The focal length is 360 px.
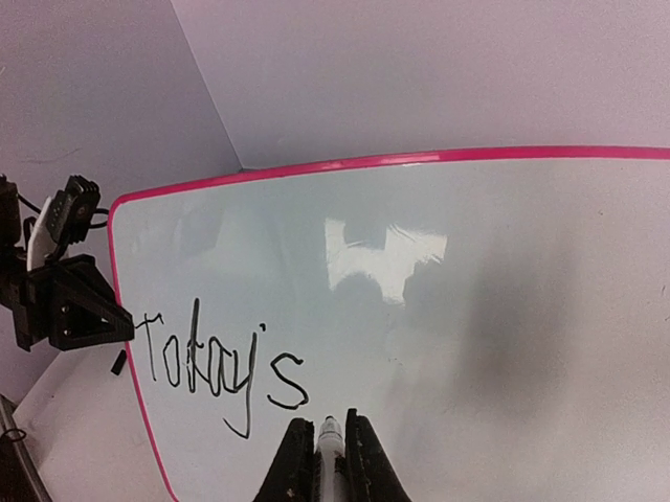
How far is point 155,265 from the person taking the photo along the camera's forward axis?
0.23m

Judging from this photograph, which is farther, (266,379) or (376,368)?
(266,379)

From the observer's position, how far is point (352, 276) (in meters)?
0.18

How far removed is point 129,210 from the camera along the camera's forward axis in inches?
9.24

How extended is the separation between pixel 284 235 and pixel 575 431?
19.4cm

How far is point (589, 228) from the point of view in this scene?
13.6 centimetres

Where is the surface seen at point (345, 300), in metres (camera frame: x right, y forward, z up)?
(0.009, 0.184, -0.025)

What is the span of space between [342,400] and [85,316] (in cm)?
22.2

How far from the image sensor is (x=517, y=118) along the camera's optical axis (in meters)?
0.44

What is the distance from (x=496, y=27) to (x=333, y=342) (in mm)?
431

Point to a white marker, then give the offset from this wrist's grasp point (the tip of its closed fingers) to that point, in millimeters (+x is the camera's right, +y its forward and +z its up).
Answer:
[331,441], offset (-1, -15, 6)

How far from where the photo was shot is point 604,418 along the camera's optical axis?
0.14 metres

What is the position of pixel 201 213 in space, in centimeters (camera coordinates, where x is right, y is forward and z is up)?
(-7.7, 21.0, 2.3)

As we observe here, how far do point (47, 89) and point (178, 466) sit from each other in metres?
0.60

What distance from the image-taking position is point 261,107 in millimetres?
683

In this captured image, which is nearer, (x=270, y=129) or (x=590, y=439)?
(x=590, y=439)

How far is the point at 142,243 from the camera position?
0.764ft

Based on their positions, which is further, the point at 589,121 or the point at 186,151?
the point at 186,151
